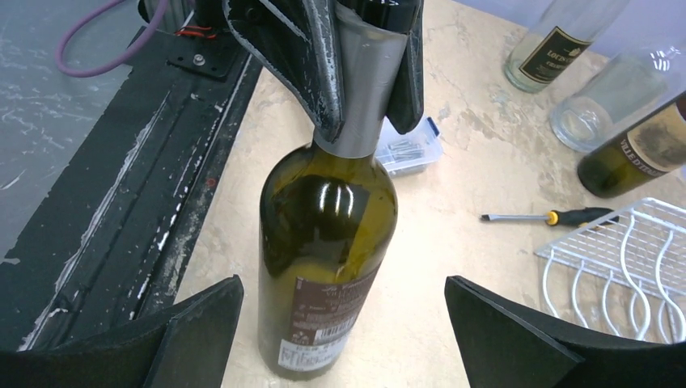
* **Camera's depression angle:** 59 degrees
